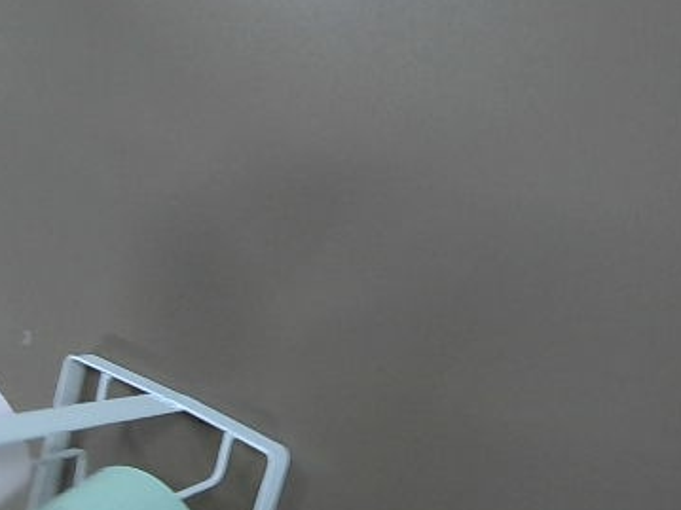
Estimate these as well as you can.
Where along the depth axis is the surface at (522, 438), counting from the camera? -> 13.9 inches
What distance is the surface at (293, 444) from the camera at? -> 15.9 inches
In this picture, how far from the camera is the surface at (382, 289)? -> 15.3 inches
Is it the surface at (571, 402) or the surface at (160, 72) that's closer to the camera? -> the surface at (571, 402)
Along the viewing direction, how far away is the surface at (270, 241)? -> 16.4 inches
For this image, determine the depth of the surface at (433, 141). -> 14.9 inches
